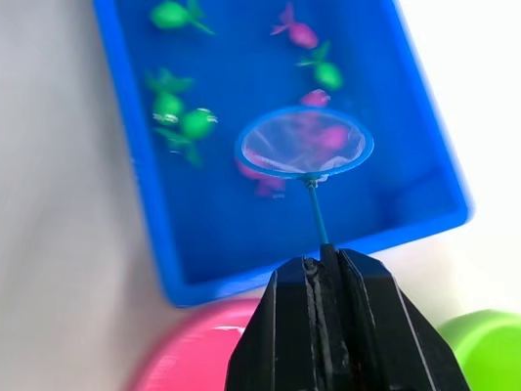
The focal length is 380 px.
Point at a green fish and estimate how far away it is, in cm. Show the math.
Position in the image: (327, 75)
Opposite edges: (312, 52), (339, 87)
Size in the image = √((339 − 312)² + (87 − 52)²) = 44 px
True size ≈ 3.4 cm
Depth = focal length × true size ÷ size in the image = 380 × 3.4 ÷ 44 = 29.4 cm
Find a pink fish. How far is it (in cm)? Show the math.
Position in the image: (317, 98)
Opposite edges: (304, 96), (329, 99)
Size in the image = √((329 − 304)² + (99 − 96)²) = 25 px
True size ≈ 1.9 cm
Depth = focal length × true size ÷ size in the image = 380 × 1.9 ÷ 25 = 28.9 cm
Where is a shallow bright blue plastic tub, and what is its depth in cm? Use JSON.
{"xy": [409, 170], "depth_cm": 25.8}
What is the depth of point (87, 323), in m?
0.209
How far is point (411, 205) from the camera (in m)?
0.260
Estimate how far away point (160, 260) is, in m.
0.182
